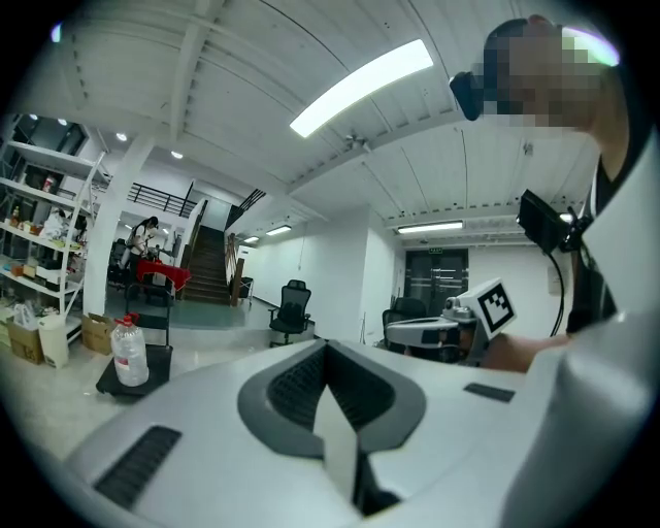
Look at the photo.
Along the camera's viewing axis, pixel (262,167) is 2211 millimetres out.
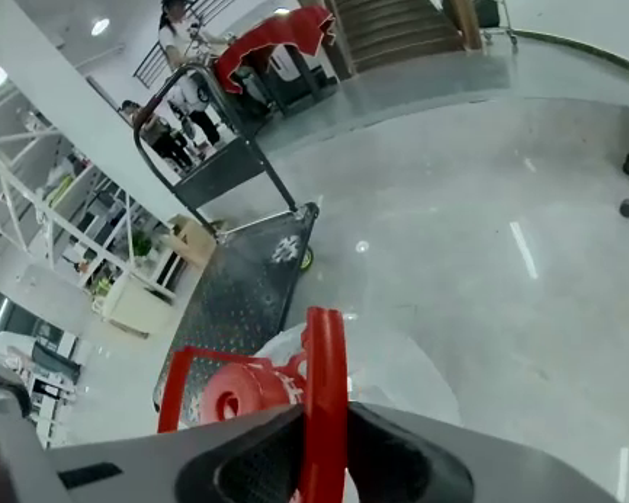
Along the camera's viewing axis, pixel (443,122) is 816 millimetres out.
